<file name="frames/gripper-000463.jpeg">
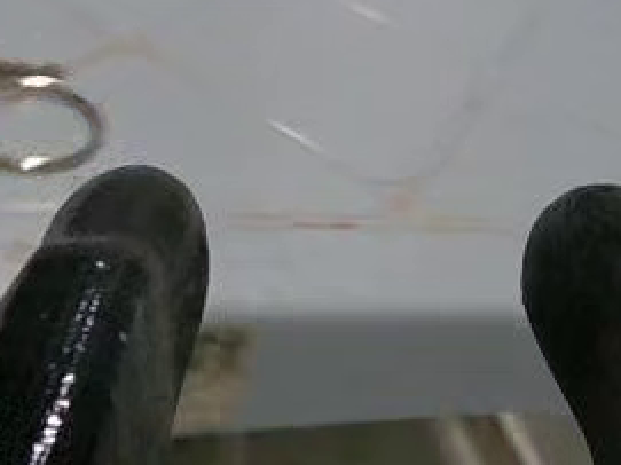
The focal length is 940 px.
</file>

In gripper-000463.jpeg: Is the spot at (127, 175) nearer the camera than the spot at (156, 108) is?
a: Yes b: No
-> a
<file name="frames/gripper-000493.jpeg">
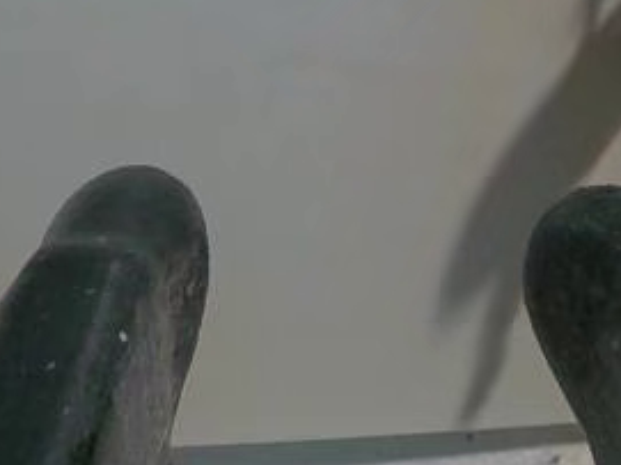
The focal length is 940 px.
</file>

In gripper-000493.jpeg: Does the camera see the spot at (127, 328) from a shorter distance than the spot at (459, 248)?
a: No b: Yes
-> b
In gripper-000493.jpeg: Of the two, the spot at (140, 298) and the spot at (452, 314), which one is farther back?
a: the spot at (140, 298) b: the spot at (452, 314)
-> b
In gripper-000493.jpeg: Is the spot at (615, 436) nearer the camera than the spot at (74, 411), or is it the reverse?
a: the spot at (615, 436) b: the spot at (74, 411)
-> b
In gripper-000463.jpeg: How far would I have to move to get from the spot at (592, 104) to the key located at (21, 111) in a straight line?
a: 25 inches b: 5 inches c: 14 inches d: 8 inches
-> d
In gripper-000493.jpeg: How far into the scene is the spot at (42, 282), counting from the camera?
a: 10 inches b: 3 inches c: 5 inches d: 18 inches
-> b
